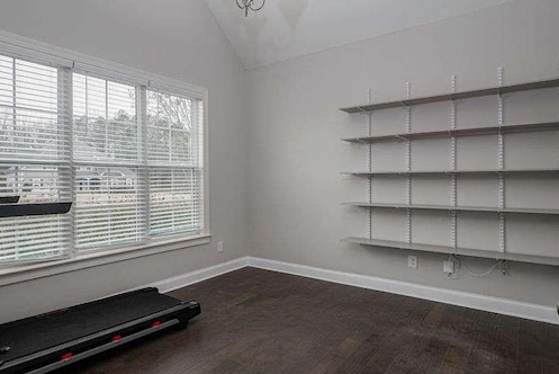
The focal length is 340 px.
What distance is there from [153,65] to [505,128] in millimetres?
3416

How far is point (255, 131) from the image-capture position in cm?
474

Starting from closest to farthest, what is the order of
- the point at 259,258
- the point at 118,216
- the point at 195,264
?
the point at 118,216
the point at 195,264
the point at 259,258

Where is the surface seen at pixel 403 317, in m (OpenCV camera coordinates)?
(1.10, 1.16, 3.14)

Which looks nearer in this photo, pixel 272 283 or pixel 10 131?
pixel 10 131

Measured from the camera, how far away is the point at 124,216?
10.7 feet

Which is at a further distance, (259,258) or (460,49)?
(259,258)

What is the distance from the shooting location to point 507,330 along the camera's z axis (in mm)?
2917

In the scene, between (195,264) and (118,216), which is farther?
(195,264)

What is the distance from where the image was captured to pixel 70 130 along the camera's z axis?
2.80 metres

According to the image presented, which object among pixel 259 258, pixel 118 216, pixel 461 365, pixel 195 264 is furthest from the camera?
pixel 259 258

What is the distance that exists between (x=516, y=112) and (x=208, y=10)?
350 cm

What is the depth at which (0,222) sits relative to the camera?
2.40 meters

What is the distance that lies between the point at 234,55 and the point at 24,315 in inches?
147

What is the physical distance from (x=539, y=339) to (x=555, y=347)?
0.12 m

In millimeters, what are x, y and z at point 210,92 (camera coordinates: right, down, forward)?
(-879, -1193, 4173)

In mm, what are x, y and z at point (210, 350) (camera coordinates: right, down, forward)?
(-506, 1187, 2454)

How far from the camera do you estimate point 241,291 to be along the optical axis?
12.2 ft

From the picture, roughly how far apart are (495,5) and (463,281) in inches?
102

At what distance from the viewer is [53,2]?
8.61 ft

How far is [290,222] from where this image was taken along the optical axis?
176 inches

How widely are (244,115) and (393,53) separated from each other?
2.08 metres

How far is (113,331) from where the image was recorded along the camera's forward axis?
7.53 ft
